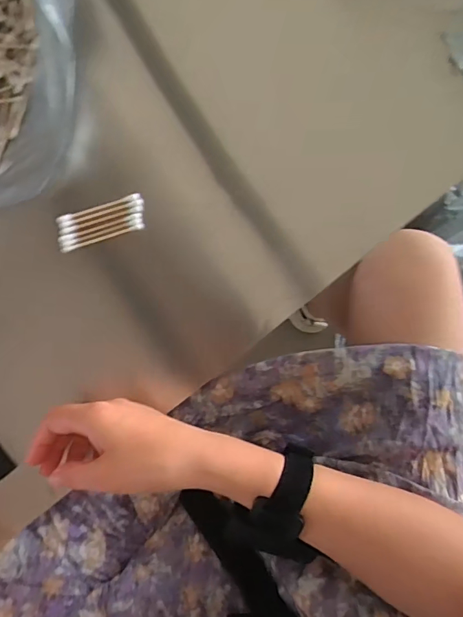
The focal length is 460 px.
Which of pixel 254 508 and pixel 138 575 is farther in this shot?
pixel 138 575

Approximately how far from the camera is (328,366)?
1.284 feet

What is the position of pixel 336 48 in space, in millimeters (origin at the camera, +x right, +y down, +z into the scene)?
(157, -389, 689)

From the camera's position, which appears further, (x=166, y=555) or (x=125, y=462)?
(x=166, y=555)

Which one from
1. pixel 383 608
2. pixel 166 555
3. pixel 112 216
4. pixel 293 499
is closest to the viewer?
pixel 293 499

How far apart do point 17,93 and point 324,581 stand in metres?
0.480

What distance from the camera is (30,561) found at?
0.424 m

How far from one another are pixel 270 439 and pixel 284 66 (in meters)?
0.597

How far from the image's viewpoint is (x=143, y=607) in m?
0.402

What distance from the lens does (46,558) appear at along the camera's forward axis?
0.423 metres

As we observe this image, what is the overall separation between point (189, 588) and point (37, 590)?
0.134 m

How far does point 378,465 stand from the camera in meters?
0.364

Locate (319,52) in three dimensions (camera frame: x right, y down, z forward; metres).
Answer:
(0.136, -0.394, 0.711)

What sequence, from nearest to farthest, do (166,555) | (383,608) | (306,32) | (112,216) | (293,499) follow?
1. (293,499)
2. (383,608)
3. (112,216)
4. (166,555)
5. (306,32)

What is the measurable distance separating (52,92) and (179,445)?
0.310 m

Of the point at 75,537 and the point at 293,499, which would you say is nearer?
the point at 293,499

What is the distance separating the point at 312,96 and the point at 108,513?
64.9 centimetres

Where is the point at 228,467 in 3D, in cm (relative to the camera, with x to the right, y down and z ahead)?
(-0.2, 10.5, 30.4)

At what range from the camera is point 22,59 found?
41.6cm

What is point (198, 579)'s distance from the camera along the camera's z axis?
434 millimetres

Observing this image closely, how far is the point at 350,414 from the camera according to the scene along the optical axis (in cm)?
38.9

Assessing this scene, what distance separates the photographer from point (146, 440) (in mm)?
313
